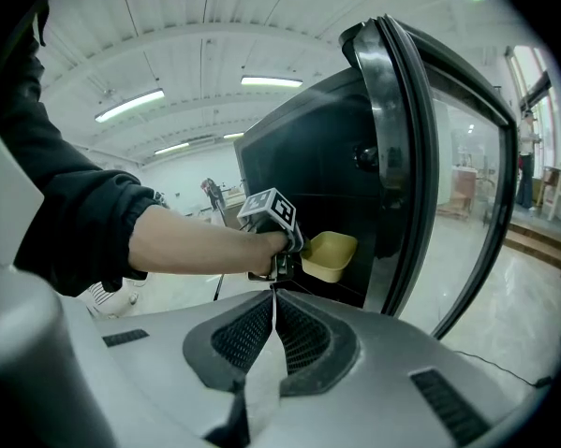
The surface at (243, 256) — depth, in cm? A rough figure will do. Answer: Close to 20 cm.
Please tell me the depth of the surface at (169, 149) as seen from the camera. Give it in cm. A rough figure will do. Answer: About 364 cm from the camera.
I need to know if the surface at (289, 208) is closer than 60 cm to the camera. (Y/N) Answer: Y
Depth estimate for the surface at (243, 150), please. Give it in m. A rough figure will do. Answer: It's about 0.33 m away.
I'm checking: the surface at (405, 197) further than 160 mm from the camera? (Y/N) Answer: N
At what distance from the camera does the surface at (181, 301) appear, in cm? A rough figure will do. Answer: The surface at (181, 301) sits about 117 cm away.
